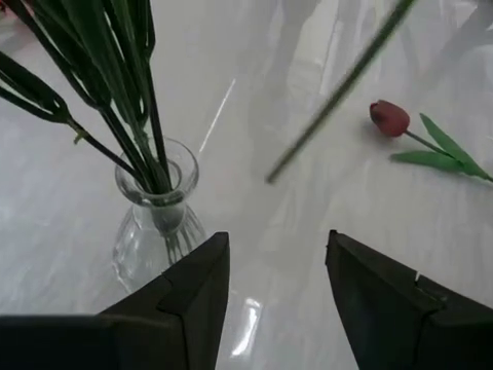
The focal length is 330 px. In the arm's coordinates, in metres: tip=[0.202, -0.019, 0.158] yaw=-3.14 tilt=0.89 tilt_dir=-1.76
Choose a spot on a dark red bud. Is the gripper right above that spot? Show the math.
Dark red bud: pixel (390, 117)
Spot straight below the gripper: (214, 322)
Error right in the image ~ 0.184 m
Error up in the image ~ 0.217 m
Image right, in the arm's axes = (cos(yaw), sin(yaw)) = (cos(-3.14), sin(-3.14)) = (-1.000, -0.002)
Image up, in the arm's axes = (-sin(yaw), cos(yaw)) = (0.002, -1.000)
Move = error right * image right + error up * image up = 0.184 * (-1.000, -0.002) + 0.217 * (0.002, -1.000) = (-0.184, -0.217) m
Goal = tip + move = (0.202, -0.019) + (-0.184, -0.217) = (0.018, -0.236) m
Distance to move = sqrt((-0.184)**2 + (-0.217)**2) = 0.285 m
Lined up (within 0.02 m)? 0.285 >= 0.02, so no
